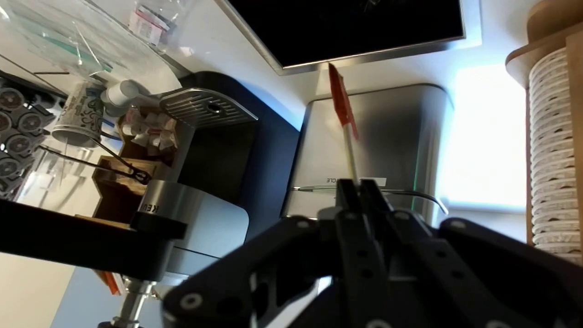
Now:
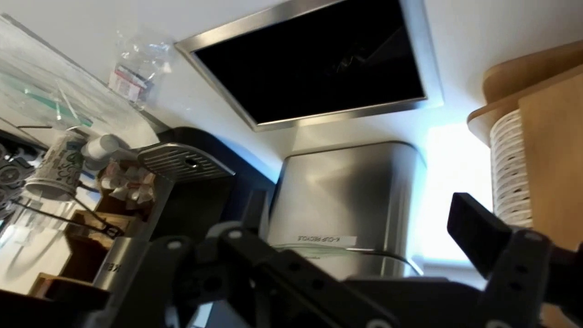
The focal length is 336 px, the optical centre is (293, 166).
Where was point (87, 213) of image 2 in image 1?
[113, 159]
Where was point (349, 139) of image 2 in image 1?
[376, 82]
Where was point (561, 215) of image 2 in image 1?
out of view
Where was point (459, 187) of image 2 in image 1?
[484, 130]
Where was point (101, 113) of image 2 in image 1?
[120, 57]
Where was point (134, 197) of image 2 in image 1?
[155, 143]
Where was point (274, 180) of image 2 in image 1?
[297, 125]
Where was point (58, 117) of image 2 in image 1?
[80, 62]
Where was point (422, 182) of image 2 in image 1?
[449, 125]
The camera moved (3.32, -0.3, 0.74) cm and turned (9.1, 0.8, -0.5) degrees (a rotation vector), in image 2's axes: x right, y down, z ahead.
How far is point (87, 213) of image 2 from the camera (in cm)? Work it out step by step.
Match in image 1: (113, 159)
Lens distortion: small
Without the rotation = (113, 159) rotated by (-9.1, -0.8, 0.5) degrees = (105, 211)
Parallax in x = 105 - 87 = 18 px
Pixels from centre = 105 - 293 = -188 px
Depth = (focal length * move right - pixels from centre * move ahead) / parallax = (336 * 3.32 - (-188) * 0.74) / 18 = (1115.52 - (-139.12)) / 18 = 1254.64 / 18 = 69.7 cm
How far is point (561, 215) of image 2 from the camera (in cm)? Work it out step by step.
Match in image 1: out of view, so can't triangulate
Depth: about 25.4 cm
